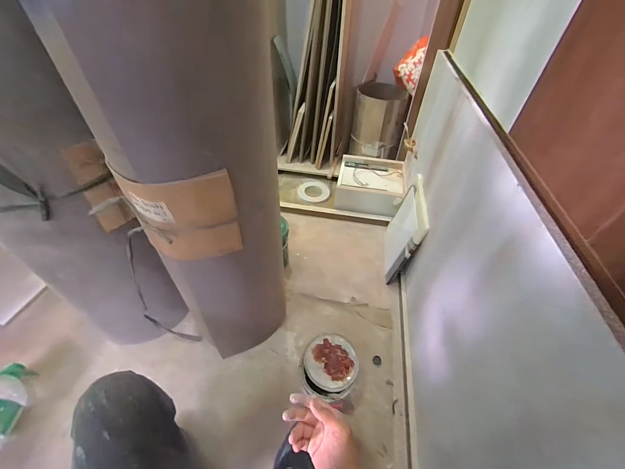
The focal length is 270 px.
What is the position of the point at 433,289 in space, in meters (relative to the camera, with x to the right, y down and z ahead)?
(0.364, 0.164, 0.822)

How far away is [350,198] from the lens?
1.45 m

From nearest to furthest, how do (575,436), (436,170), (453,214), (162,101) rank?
1. (575,436)
2. (162,101)
3. (453,214)
4. (436,170)

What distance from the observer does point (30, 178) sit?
0.52m

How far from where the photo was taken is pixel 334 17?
1660 mm

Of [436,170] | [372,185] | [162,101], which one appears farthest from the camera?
[372,185]

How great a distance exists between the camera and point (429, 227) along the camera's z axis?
0.94 m

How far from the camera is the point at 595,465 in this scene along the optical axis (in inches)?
11.39

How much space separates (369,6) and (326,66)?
0.60m

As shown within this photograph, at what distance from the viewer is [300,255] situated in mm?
1306

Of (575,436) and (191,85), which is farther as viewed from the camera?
(191,85)

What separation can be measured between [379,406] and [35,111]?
1124 millimetres

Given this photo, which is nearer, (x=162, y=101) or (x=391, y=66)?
(x=162, y=101)

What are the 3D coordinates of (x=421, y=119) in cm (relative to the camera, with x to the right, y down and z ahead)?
(52.4, -55.2, 131.8)

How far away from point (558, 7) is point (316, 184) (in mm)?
1788

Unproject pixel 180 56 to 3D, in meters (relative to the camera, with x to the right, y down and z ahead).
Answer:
(-0.182, -0.245, 0.379)

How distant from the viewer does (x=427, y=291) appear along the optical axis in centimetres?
87.9

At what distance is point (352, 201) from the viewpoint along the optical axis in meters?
1.45

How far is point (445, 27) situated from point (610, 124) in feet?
4.06

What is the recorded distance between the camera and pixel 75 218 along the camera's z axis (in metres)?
0.60

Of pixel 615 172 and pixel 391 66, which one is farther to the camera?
pixel 391 66

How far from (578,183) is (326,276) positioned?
0.95 meters

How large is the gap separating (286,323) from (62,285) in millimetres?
688
